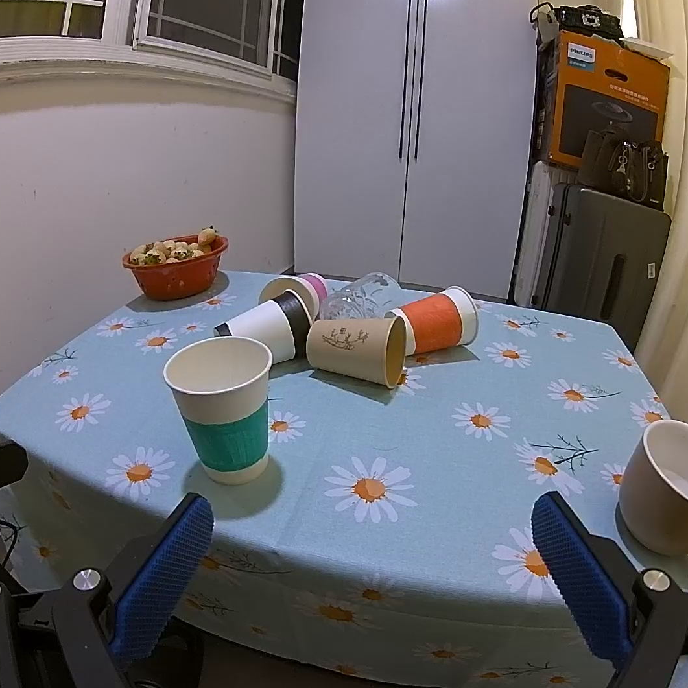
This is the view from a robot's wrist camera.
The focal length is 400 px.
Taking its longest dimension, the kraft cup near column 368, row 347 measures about 10 centimetres.
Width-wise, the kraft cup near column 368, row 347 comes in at 6 centimetres.
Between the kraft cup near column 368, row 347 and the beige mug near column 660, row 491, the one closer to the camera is the beige mug.
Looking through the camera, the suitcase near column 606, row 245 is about 101 centimetres away.
